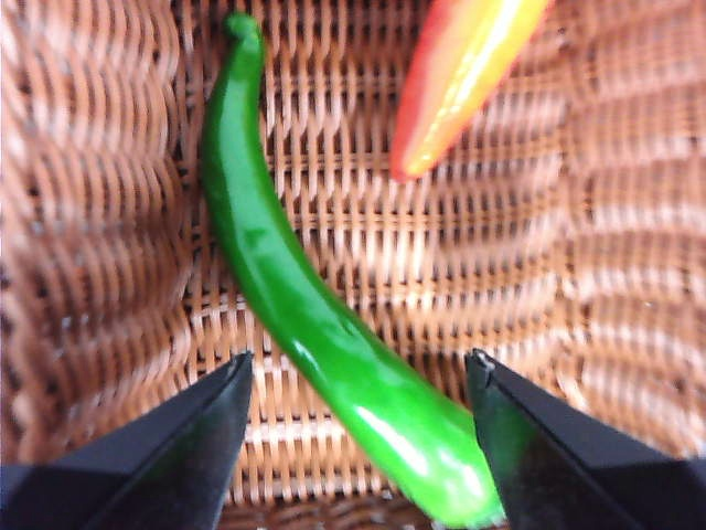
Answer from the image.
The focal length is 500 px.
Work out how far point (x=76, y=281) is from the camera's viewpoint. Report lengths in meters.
0.12
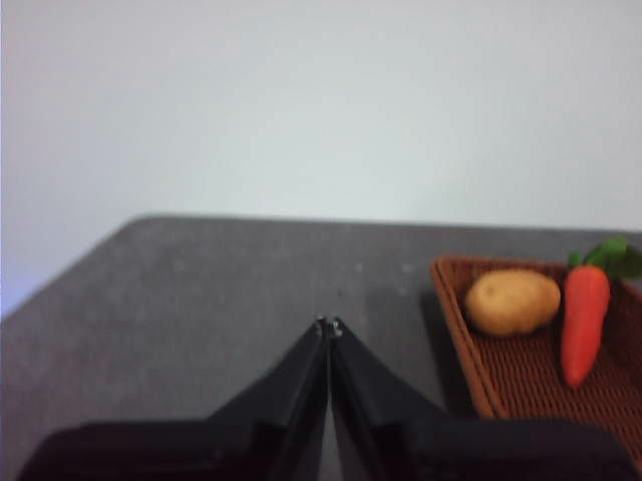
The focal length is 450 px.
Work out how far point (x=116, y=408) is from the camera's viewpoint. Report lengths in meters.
0.35
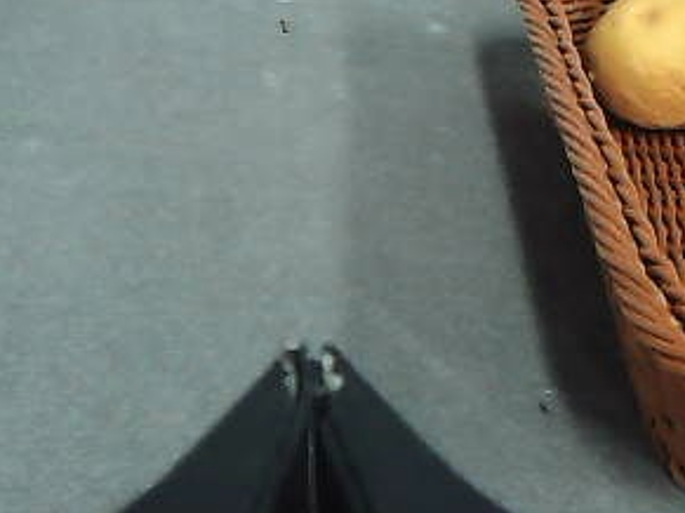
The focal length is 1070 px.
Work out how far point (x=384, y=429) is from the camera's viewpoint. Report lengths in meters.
0.11
